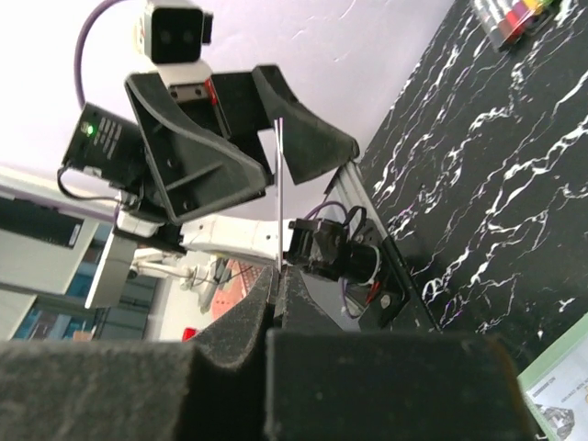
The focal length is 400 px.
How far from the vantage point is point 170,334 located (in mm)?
2590

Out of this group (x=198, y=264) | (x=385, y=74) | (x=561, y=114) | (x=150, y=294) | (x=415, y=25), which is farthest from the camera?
(x=150, y=294)

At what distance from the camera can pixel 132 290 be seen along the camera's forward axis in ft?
9.358

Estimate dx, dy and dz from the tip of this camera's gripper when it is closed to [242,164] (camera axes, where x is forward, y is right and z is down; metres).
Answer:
(0.074, -0.024, -0.050)

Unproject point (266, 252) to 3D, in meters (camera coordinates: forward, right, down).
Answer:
(0.574, -0.039, 0.045)

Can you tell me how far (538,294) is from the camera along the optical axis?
0.362m

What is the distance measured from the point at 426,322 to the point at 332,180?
0.449m

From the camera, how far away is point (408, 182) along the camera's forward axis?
62.0cm

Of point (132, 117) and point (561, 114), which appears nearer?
point (561, 114)

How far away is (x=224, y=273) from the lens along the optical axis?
50.72 inches

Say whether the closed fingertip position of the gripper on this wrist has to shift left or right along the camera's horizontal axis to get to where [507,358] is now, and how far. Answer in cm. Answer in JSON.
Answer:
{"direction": "right", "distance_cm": 2.3}

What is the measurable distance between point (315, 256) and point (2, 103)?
0.624 meters

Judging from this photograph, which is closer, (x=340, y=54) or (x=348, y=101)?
(x=340, y=54)

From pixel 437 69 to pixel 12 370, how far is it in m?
0.709

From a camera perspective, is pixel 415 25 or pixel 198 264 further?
pixel 198 264

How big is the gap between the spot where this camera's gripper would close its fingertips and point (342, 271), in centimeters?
44.0

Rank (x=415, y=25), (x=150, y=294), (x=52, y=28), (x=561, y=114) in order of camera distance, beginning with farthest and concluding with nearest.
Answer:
1. (x=150, y=294)
2. (x=415, y=25)
3. (x=52, y=28)
4. (x=561, y=114)

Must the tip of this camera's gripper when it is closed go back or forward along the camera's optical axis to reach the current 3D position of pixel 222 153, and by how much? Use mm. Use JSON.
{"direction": "forward", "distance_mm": 83}

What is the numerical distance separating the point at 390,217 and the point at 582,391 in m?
0.372

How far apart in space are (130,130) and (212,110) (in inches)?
2.99

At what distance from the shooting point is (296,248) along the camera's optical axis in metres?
0.564

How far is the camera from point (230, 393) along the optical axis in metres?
0.047

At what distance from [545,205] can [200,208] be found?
1.094ft

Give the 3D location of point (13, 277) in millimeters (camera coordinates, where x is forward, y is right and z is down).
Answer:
(2929, -2061, 421)

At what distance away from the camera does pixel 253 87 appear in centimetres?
32.2

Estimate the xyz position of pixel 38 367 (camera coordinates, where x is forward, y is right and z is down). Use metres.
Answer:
(0.031, -0.020, 0.012)

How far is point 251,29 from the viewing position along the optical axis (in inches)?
27.33
